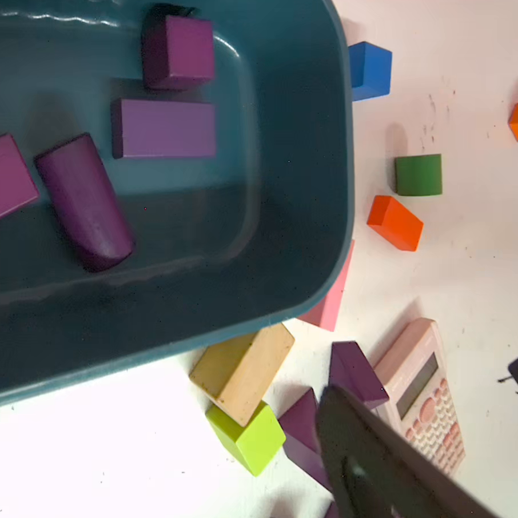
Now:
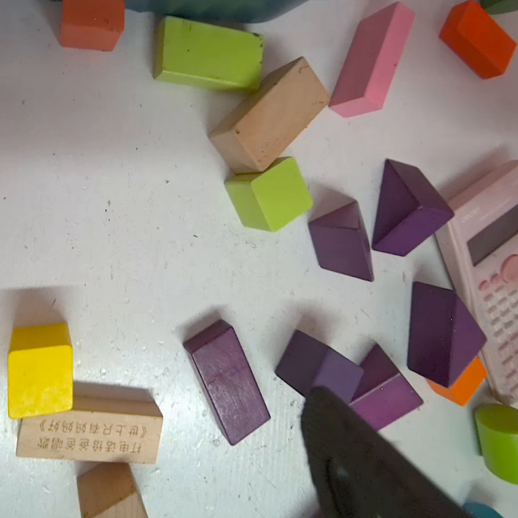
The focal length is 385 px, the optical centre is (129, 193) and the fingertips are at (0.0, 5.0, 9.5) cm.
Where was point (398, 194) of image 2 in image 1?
[345, 380]
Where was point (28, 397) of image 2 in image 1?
out of view
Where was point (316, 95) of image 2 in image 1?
[284, 341]
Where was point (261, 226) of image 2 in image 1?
[244, 466]
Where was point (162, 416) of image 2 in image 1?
out of view
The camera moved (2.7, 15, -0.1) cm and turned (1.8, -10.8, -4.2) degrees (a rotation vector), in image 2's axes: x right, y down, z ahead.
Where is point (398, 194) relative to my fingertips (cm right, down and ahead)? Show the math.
In image 1: (345, 380)
Lens distortion: small
With the camera's turn undone = (345, 380) rotated by (-1.8, 10.8, 4.2) degrees = (440, 443)
Shift in y = 443 - 194 = 249 px
Pixels from centre = 443 - 193 = 250 px
Depth = (focal length × move down - pixels from centre × move ahead) / shift = (385 × 15 - 250 × (-0.1)) / 249 = (5775 - (-25)) / 249 = 5800 / 249 = 23.3 cm
Right of the camera = (x - centre x) × depth / focal length = (398 - 129) × 23.3 / 385 = 16.3 cm
Down from the camera = (y - centre y) × depth / focal length = (194 - 193) × 23.3 / 385 = 0.1 cm
From the fingertips = (right, down, depth) - fingertips = (16.3, 0.1, 23.3) - (0.0, 5.0, 9.5) = (16.3, -4.9, 13.8) cm
Between the fingers? no
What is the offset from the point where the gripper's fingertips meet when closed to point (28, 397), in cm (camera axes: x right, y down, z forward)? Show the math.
In image 1: out of view, so can't triangulate
Depth ≈ 17.5 cm
Right of the camera ≈ -4.6 cm
Down from the camera ≈ 8.7 cm
From the fingertips = (right, down, depth) - fingertips = (-4.6, 8.7, 17.5) - (0.0, 5.0, 9.5) = (-4.6, 3.7, 8.0) cm
Between the fingers? no
